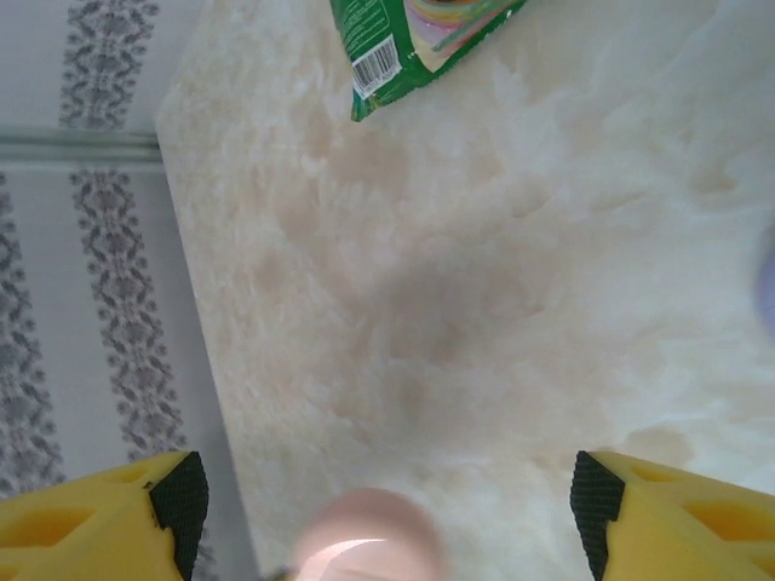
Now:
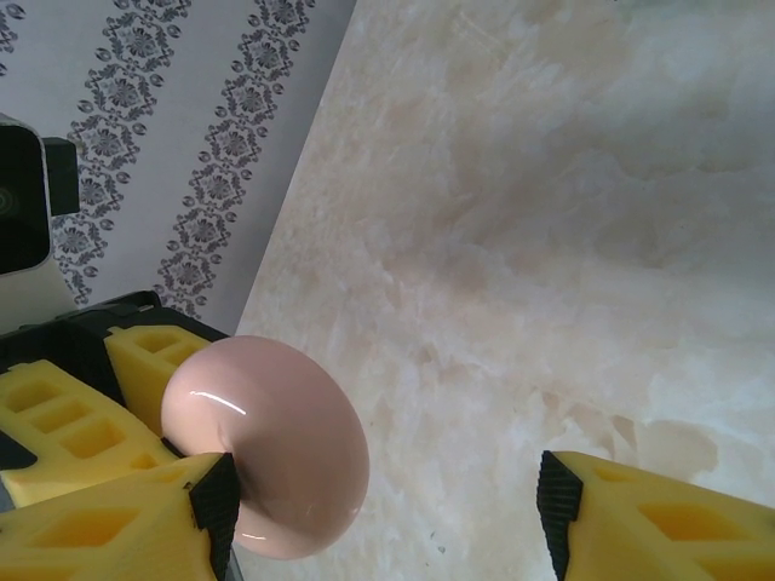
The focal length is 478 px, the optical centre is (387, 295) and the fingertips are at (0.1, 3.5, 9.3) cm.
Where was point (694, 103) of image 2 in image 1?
[476, 169]
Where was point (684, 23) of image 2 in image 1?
[426, 114]
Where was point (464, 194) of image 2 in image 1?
[359, 319]
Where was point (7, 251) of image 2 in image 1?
out of view
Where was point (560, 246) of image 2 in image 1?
[459, 328]
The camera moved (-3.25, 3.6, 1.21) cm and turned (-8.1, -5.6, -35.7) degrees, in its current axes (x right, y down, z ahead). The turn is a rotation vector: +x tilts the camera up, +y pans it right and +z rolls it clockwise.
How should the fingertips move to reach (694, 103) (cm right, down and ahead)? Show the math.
In image 1: (476, 169)
Lens distortion: small
Without the rotation = (476, 169) rotated by (8.1, 5.6, 35.7) degrees = (610, 190)
Disparity in y = 190 - 103 = 87 px
Pixels from centre = 190 - 295 = -105 px
Depth = (focal length * move down - pixels from centre * move ahead) / disparity = (478 * 3.6 - (-105) * 1.21) / 87 = (1720.8 - (-127.05)) / 87 = 1847.85 / 87 = 21.2 cm
Right of the camera ≈ 13.8 cm
Down from the camera ≈ -8.7 cm
Offset = (right, down, depth) - fingertips = (13.8, -8.7, 21.2) - (0.1, 3.5, 9.3) = (13.7, -12.2, 11.9) cm
Between the fingers? no
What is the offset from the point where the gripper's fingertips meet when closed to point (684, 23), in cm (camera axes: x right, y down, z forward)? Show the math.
In image 1: (426, 114)
Lens distortion: small
Without the rotation = (426, 114) rotated by (8.1, 5.6, 35.7) degrees = (603, 109)
Disparity in y = 109 - 23 = 86 px
Pixels from centre = 109 - 295 = -186 px
Depth = (focal length * move down - pixels from centre * move ahead) / disparity = (478 * 3.6 - (-186) * 1.21) / 86 = (1720.8 - (-225.06)) / 86 = 1945.86 / 86 = 22.6 cm
Right of the camera ≈ 14.2 cm
Down from the camera ≈ -13.1 cm
Offset = (right, down, depth) - fingertips = (14.2, -13.1, 22.6) - (0.1, 3.5, 9.3) = (14.1, -16.6, 13.3) cm
Between the fingers? no
